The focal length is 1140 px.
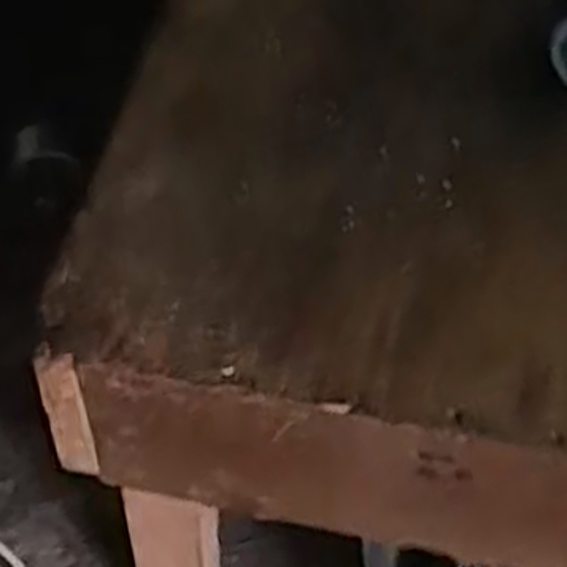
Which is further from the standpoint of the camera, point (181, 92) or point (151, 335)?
point (181, 92)

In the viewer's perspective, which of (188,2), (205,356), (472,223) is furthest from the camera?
(188,2)

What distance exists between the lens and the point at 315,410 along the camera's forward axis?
0.447m

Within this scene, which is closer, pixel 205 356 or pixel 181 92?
pixel 205 356

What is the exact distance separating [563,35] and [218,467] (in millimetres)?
267

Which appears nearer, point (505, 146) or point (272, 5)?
point (505, 146)

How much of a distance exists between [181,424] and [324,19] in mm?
236

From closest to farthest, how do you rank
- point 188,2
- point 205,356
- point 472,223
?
point 205,356
point 472,223
point 188,2

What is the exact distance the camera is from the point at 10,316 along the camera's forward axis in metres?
0.822

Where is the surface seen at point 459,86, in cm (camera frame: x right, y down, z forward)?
(8.6, -9.6, 55.3)

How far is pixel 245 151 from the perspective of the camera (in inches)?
20.34

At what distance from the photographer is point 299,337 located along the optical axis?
0.456 m

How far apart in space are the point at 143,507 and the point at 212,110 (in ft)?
0.680

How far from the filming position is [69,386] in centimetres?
47.4

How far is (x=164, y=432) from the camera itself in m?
0.486

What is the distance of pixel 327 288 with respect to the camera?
1.554ft

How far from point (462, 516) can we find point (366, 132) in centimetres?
17.9

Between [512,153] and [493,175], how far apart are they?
18 millimetres

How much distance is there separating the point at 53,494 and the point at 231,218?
35.2 cm

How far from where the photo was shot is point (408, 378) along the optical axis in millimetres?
450

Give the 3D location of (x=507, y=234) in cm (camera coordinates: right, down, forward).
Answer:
(9.9, -2.2, 50.2)

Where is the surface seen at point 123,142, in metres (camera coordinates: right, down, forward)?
(-0.072, -0.064, 0.519)

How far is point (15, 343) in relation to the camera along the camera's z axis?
817mm
